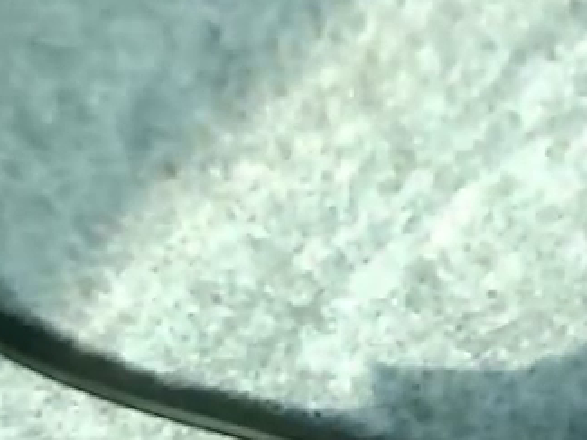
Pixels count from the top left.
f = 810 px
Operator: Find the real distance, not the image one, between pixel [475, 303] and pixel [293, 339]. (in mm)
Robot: 23
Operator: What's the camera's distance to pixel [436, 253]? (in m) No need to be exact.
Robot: 0.10
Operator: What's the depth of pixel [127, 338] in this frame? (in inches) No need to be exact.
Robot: 4
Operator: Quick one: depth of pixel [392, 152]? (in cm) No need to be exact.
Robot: 9
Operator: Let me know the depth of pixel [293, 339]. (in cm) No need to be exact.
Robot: 10
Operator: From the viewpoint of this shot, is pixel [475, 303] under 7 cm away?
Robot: No.
